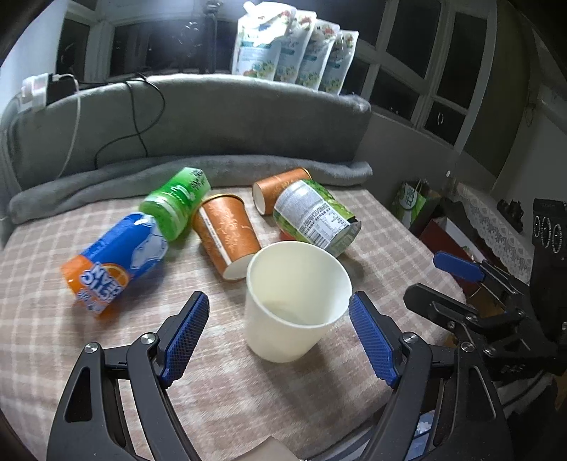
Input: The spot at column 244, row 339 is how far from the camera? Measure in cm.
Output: 19.3 cm
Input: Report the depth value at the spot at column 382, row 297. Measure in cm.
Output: 26.2 cm
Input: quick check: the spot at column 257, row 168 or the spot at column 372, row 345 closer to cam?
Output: the spot at column 372, row 345
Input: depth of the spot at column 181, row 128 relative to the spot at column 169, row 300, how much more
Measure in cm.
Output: 11.1 cm
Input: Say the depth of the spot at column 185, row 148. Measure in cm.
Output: 34.4 cm
